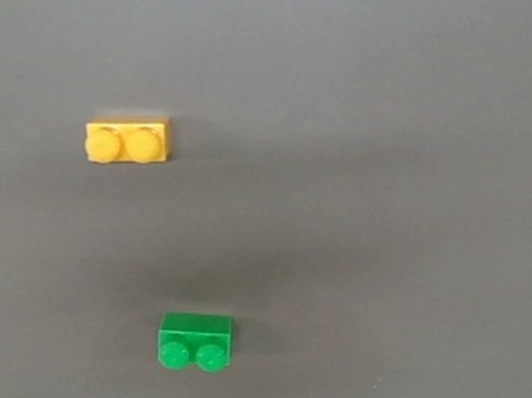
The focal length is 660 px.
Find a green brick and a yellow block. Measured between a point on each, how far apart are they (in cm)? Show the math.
Green brick: at (189, 337), depth ≈ 57.4 cm
Yellow block: at (113, 138), depth ≈ 52.0 cm
Gap across the image ≈ 17.7 cm
Depth gap = 57.4 − 52.0 = 5.4 cm
Straight-line distance = √(gap across the image² + depth gap²) = √(17.7² + 5.4²) = 18.5 cm
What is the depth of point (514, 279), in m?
0.594
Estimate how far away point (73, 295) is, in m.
0.608
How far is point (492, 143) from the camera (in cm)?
56.0
